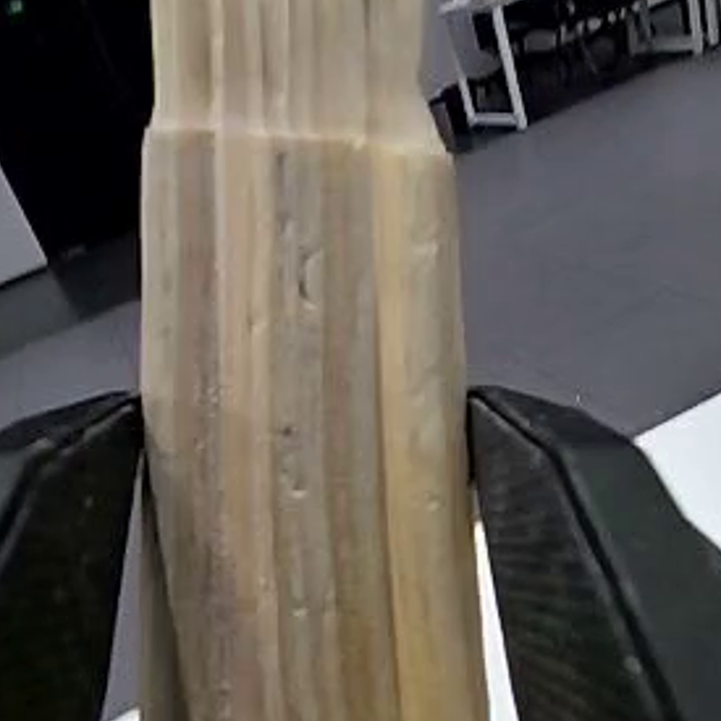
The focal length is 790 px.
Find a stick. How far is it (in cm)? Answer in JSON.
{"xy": [300, 363], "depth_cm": 9.5}
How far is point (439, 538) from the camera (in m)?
0.094
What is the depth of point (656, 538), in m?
0.063
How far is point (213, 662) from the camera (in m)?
0.090
